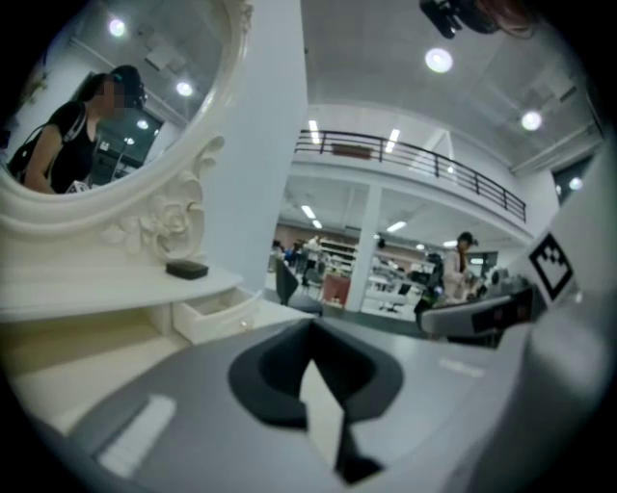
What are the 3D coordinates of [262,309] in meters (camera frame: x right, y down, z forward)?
(-0.127, 0.168, 0.367)

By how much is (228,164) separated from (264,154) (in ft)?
0.777

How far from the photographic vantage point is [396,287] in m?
3.004

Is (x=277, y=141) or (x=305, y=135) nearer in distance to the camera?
(x=277, y=141)

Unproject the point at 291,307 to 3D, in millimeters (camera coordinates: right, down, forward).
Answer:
(-154, 516, 1191)

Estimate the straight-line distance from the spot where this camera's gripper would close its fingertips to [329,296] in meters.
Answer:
2.888

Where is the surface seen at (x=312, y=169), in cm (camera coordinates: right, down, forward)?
(6.3, -154.6, 267.3)

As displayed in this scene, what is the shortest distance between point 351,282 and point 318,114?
442.1 cm

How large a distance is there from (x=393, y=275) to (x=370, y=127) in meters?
3.759

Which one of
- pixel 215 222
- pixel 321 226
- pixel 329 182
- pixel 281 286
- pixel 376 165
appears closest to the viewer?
pixel 215 222

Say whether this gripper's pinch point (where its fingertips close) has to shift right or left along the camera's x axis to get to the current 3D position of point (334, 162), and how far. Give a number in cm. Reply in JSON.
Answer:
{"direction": "right", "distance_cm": 45.8}

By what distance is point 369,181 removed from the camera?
2.456 m

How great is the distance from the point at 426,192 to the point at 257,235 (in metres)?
3.113

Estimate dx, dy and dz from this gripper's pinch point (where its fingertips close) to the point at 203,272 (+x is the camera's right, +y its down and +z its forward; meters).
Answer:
(-0.220, -0.003, 0.142)

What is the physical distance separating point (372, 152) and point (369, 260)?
225.1cm

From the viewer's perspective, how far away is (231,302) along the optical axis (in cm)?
29.7

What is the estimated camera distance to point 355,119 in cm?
304.4

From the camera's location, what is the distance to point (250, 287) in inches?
26.26

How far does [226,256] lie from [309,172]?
271.6 cm

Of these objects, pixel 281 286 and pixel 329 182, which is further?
pixel 329 182

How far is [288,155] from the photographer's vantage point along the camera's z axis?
0.787 m

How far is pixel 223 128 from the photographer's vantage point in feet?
0.862

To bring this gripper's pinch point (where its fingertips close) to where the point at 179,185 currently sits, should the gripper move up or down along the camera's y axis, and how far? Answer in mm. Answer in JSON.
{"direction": "up", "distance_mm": 178}

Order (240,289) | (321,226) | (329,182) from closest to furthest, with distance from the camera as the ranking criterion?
(240,289)
(329,182)
(321,226)

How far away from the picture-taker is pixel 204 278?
243mm

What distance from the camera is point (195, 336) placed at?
5.70 inches

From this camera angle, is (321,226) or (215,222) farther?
(321,226)
